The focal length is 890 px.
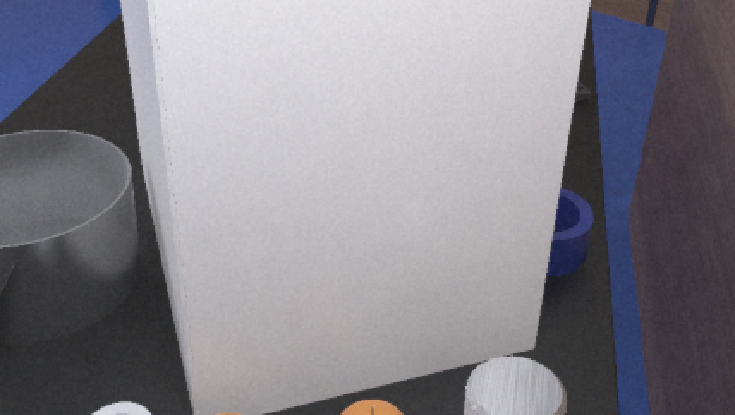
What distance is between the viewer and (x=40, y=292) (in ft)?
2.68

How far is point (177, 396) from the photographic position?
0.80m

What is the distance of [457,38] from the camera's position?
628 millimetres

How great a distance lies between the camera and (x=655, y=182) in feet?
6.75

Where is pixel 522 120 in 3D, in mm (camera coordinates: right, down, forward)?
(122, -68, 690)

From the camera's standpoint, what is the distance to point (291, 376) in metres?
0.77

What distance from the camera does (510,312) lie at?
31.95 inches

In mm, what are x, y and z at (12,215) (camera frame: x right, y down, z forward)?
(-383, 7, 976)

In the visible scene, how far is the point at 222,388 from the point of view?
0.75m

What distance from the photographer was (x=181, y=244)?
654 mm

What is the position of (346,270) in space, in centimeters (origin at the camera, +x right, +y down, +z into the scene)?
(-1.7, 5.0, 71.9)

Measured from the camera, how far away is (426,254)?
29.03 inches
